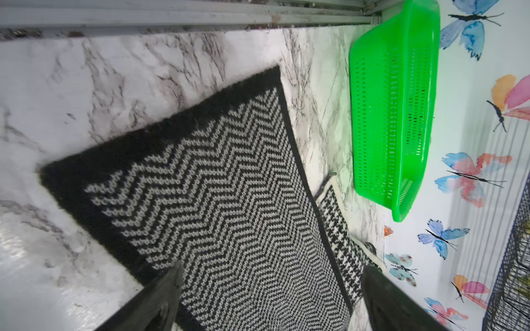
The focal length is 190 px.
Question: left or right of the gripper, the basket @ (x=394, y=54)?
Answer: Looks like right.

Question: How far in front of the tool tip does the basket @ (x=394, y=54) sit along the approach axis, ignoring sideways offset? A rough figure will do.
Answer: 0.25 m ahead.

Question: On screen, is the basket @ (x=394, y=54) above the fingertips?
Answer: Yes.

